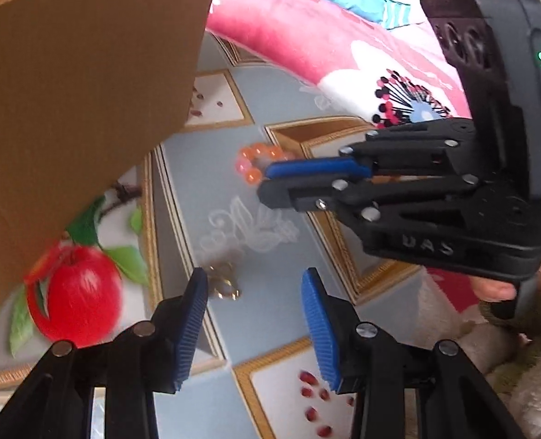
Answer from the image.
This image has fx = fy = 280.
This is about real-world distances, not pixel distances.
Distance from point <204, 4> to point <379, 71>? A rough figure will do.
It comes to 24 centimetres.
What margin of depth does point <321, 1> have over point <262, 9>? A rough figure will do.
Roughly 14 centimetres.
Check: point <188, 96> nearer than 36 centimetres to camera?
yes
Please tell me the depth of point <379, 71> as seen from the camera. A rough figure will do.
Maybe 28 centimetres.
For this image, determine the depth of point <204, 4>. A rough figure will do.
The depth is 10 centimetres.
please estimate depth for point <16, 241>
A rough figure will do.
Approximately 8 centimetres.
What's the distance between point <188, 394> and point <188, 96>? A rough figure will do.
Roughly 16 centimetres.
